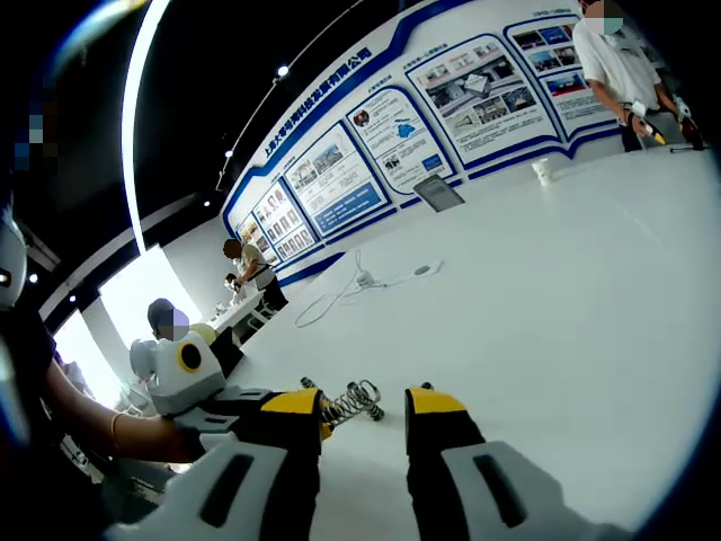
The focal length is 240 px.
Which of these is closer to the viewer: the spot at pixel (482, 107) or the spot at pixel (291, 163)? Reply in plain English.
That's the spot at pixel (482, 107).
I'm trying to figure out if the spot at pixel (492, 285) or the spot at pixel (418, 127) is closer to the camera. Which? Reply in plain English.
The spot at pixel (492, 285) is closest.
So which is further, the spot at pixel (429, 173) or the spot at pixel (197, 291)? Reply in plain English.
My answer is the spot at pixel (197, 291).
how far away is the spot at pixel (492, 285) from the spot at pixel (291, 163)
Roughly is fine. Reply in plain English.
Roughly 3.1m.
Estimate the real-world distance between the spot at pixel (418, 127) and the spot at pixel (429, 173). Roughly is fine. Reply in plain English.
I'd say 0.4m.
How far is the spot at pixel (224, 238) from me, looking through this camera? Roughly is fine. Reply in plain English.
4.5m or so.
